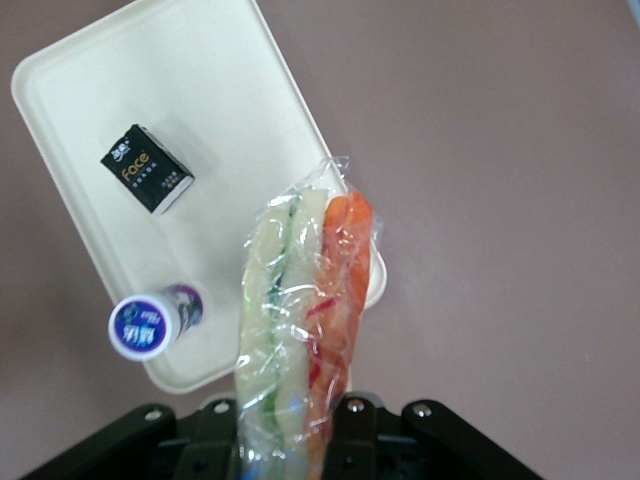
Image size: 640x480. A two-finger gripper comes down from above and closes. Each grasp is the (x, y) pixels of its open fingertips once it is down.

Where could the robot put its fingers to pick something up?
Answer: [[129, 197], [179, 145]]

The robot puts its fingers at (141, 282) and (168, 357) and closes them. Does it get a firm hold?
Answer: Yes

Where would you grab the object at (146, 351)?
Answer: [[138, 282], [174, 356]]

